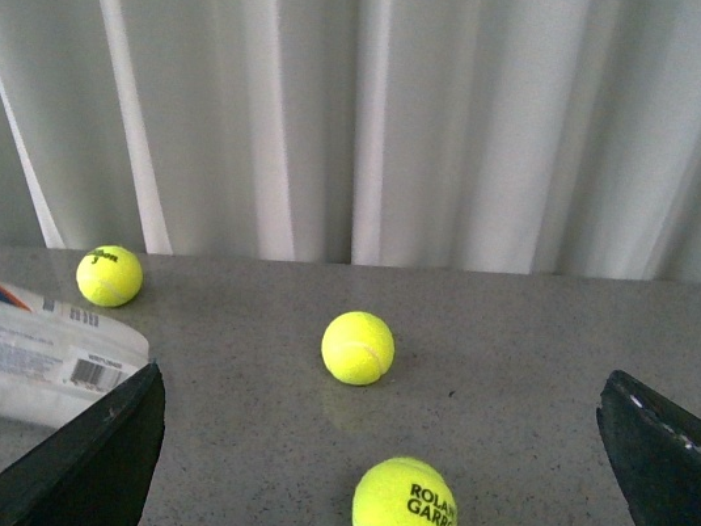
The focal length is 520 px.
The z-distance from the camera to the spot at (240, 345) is 55 centimetres.
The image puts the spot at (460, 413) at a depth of 47 centimetres.
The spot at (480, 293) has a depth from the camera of 65 centimetres.
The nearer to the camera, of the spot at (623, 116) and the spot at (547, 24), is the spot at (547, 24).
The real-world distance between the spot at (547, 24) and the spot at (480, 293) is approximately 31 centimetres.
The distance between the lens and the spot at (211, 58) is 59 centimetres.
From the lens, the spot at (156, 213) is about 67 centimetres away.
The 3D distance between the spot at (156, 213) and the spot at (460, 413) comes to 45 centimetres.
